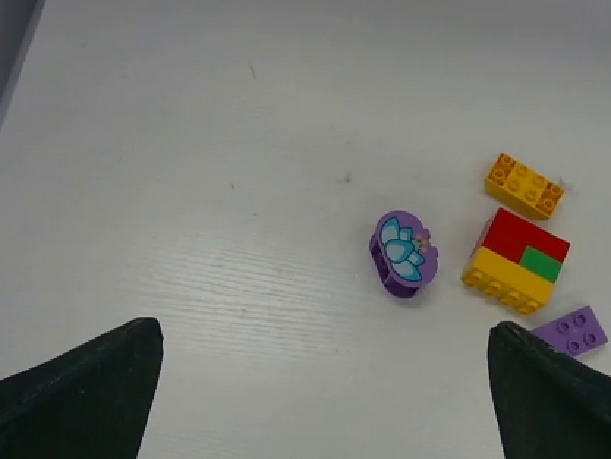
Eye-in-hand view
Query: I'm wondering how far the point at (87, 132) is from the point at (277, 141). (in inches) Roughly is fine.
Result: 6 inches.
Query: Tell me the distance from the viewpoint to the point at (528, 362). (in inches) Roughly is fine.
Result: 4 inches.
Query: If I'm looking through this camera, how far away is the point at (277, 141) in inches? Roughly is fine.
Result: 19 inches.
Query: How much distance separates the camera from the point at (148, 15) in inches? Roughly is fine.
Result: 21 inches.
